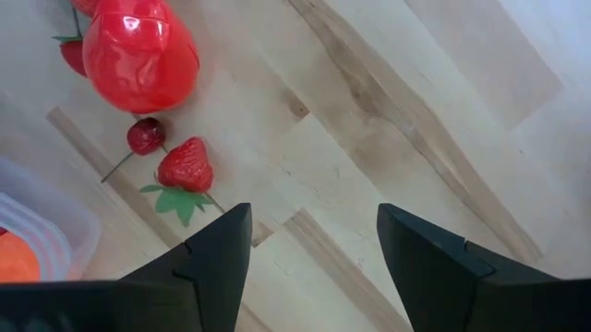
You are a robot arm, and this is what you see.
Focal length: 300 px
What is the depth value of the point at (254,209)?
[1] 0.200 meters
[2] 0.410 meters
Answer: 1
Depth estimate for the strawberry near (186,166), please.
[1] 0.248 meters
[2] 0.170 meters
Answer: 2
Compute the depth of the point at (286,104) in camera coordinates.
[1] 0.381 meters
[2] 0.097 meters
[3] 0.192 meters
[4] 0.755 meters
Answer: 3
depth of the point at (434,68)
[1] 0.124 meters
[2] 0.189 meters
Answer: 2
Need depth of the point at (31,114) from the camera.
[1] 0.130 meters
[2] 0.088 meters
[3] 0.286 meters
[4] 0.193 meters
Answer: 4
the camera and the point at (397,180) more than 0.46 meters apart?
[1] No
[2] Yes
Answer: 1
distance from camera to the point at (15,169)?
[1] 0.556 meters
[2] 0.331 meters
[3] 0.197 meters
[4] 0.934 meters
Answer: 3
